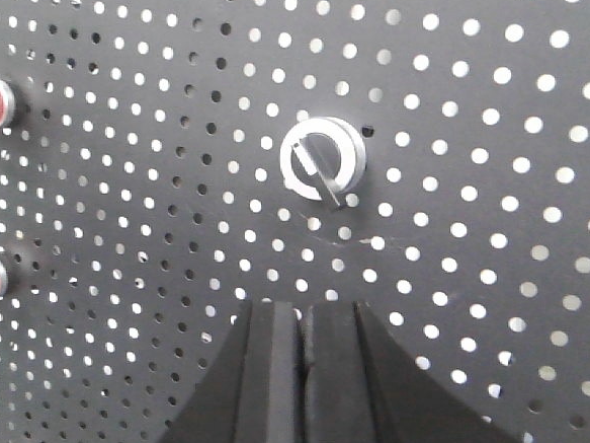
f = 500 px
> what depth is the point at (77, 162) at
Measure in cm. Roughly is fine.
31 centimeters or so.
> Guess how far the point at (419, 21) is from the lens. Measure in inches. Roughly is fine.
About 8 inches from the camera.
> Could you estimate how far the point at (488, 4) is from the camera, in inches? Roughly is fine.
I'd estimate 8 inches.
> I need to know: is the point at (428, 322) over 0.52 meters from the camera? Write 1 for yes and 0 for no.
0
